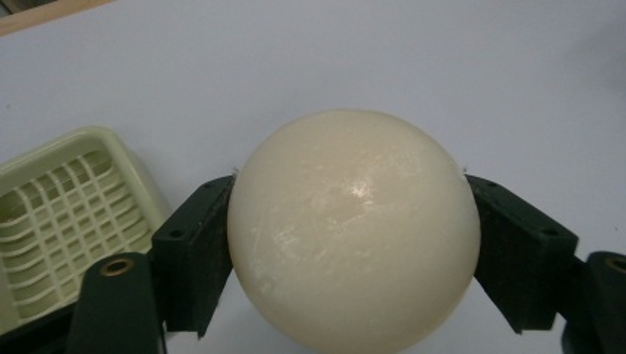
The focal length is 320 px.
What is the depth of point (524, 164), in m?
0.21
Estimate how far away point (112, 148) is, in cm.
18.0
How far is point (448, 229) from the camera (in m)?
0.07
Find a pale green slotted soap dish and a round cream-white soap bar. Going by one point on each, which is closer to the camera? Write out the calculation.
Pale green slotted soap dish: pixel (86, 210), depth ≈ 17.8 cm
Round cream-white soap bar: pixel (355, 227), depth ≈ 7.1 cm
Compare the depths: 7.1 < 17.8
Answer: round cream-white soap bar
